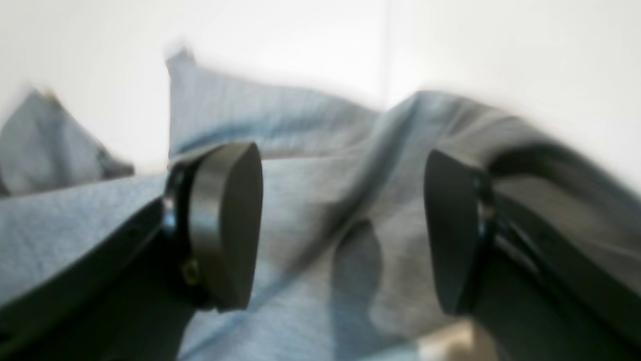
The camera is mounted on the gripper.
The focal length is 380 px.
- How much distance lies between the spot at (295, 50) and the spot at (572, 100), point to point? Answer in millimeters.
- 166 mm
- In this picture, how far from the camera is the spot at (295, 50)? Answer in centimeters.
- 25.8 cm
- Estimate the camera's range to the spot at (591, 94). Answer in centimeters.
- 18.5 cm
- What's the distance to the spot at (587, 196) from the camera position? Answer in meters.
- 0.181 m
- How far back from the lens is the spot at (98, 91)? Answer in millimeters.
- 334 mm
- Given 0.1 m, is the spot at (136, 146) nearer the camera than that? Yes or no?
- no
